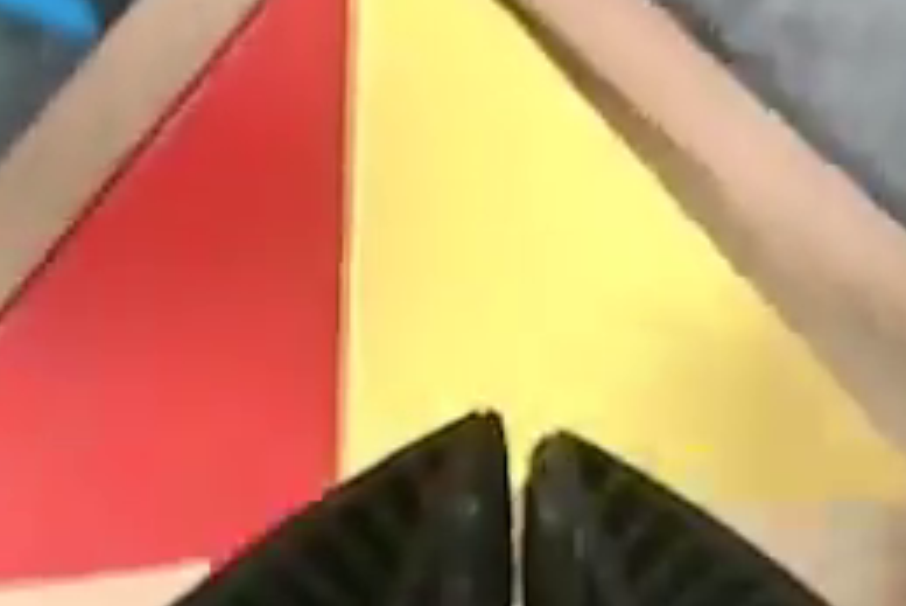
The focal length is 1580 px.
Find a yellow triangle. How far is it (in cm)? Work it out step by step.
Location: (526, 274)
Endpoints: (344, 446), (653, 172)
Size in the image = √((653 - 344)² + (446 - 172)²) = 413 px
Real size ≈ 4.9 cm
Distance = focal length · real size / size in the image = 1580 · 4.9 / 413 = 18.7 cm
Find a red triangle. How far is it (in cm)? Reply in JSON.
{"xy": [138, 415], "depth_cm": 18.6}
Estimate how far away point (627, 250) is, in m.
0.186
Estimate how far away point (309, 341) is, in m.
0.187
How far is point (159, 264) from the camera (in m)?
0.184
